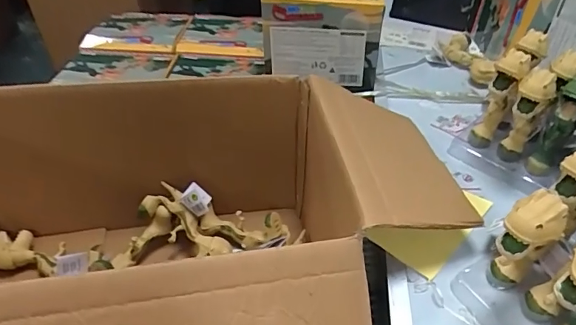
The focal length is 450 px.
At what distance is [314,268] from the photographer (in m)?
0.473

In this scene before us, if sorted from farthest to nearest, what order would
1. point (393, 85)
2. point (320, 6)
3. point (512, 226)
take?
point (393, 85) > point (320, 6) > point (512, 226)

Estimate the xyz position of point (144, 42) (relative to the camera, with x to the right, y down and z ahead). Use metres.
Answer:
(-0.321, -0.269, 1.067)

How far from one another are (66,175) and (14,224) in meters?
0.146

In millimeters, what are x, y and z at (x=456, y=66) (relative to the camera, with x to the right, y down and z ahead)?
(376, -212, 980)

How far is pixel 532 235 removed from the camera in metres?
0.387

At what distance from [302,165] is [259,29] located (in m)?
0.458

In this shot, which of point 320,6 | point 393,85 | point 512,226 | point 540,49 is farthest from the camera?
point 393,85

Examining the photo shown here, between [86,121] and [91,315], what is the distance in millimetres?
379

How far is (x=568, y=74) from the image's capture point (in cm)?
63.3

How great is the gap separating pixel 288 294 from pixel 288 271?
2.4 centimetres

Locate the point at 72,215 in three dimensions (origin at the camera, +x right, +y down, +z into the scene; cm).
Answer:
(-38.5, 9.8, 84.3)

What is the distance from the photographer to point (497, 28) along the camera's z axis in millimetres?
1017

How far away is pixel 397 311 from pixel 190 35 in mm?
857

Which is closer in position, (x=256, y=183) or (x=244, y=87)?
(x=244, y=87)

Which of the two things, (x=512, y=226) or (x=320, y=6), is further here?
(x=320, y=6)

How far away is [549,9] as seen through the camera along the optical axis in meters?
0.825

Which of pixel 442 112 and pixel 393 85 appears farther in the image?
pixel 393 85

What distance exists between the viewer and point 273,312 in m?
0.461

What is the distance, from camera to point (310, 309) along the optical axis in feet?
1.534

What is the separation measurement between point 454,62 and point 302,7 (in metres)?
0.395

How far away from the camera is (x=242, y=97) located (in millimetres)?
742

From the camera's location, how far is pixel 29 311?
43.3 cm
